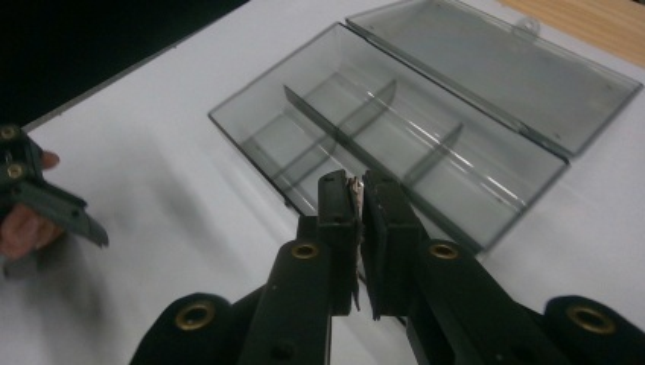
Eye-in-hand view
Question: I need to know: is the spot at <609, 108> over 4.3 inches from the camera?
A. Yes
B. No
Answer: A. Yes

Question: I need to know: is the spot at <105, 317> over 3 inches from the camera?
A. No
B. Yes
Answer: B. Yes

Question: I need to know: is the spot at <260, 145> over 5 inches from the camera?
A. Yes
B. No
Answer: A. Yes

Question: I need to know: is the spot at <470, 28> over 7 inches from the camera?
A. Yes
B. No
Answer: A. Yes

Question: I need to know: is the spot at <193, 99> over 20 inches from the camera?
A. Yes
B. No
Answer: B. No

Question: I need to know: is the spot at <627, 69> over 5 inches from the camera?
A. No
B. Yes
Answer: B. Yes

